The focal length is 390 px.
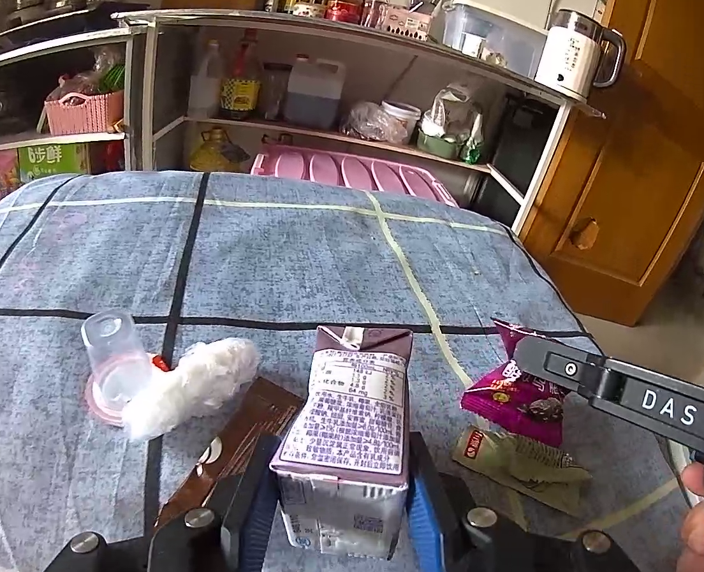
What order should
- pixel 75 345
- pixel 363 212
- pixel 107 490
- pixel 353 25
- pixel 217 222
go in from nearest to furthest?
pixel 107 490 < pixel 75 345 < pixel 217 222 < pixel 363 212 < pixel 353 25

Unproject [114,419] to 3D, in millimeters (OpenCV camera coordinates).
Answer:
(-111, 59, 151)

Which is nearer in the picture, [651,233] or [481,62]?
[481,62]

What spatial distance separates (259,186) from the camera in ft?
1.218

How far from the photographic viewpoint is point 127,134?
77.1cm

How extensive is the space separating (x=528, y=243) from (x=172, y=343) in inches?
48.53

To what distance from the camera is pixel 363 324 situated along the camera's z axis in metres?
0.243

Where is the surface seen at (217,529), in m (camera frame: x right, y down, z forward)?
(-0.028, 0.049, 0.065)

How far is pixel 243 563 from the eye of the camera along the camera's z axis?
59 mm

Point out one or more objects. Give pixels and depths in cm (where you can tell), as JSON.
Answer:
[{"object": "white crumpled wad", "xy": [194, 386], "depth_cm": 15.3}, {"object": "pink lid", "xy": [347, 176], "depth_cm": 101.0}, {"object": "blue checked cloth", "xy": [284, 252], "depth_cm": 29.4}, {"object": "brown flat packet", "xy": [233, 450], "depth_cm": 14.9}, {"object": "purple drink carton", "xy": [354, 431], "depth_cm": 10.0}, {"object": "wooden cupboard", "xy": [666, 118]}]

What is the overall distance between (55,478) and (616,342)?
5.506 feet

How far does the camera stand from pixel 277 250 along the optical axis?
0.294 m

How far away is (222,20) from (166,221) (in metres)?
0.737

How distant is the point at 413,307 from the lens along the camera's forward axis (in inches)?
10.63

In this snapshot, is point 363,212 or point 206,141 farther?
point 206,141

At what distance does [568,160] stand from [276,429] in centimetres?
121.1

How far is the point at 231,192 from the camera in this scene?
353 mm

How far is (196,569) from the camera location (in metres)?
0.053
